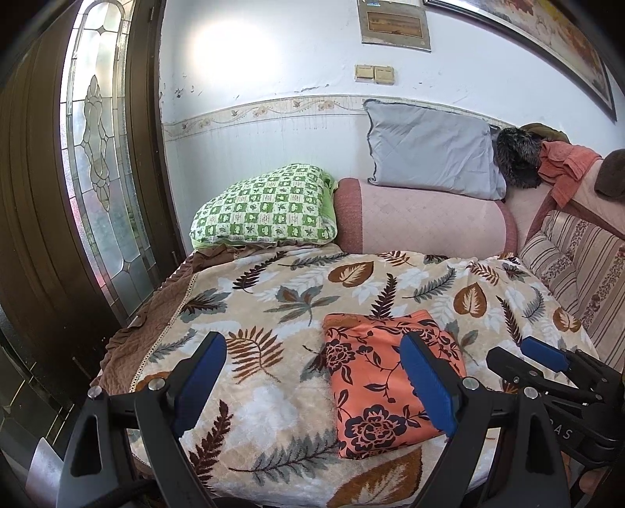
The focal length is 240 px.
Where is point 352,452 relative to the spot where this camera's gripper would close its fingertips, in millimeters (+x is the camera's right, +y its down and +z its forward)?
(55, 208, 116)

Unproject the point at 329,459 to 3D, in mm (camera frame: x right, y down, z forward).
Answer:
(27, 276, 267)

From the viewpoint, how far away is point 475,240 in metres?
0.770

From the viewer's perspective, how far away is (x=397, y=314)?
0.544 meters

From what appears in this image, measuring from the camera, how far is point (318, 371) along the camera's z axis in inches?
16.24

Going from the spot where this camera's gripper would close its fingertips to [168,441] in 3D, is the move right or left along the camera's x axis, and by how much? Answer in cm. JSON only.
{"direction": "left", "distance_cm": 4.4}

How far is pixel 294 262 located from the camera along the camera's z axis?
737 mm

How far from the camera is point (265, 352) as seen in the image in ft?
1.447

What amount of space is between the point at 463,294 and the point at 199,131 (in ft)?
4.290

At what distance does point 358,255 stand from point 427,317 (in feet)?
1.225

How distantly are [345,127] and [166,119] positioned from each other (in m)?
0.896

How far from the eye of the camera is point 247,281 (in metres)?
0.666

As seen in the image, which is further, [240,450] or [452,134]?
[452,134]

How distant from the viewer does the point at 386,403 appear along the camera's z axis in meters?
0.296

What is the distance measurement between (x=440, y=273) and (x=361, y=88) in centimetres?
82.4

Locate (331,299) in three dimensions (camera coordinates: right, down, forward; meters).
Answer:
(0.053, 0.077, 0.602)

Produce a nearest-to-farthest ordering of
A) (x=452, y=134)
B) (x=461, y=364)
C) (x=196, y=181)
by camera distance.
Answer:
(x=461, y=364)
(x=452, y=134)
(x=196, y=181)

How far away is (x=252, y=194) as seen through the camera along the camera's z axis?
2.619ft

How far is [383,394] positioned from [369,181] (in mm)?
831

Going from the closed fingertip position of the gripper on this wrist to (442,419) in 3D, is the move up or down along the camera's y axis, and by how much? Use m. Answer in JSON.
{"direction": "down", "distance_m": 0.018}

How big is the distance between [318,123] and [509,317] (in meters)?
1.019

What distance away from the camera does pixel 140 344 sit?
17.38 inches

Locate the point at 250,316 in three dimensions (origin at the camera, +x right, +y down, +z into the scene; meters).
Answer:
(-0.141, 0.113, 0.543)

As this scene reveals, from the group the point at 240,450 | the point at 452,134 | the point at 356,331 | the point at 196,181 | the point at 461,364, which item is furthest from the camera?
the point at 196,181

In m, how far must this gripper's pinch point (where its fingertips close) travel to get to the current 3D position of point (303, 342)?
0.365

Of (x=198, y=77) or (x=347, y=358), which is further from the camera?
(x=198, y=77)

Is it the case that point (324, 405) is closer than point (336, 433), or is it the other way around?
point (336, 433)
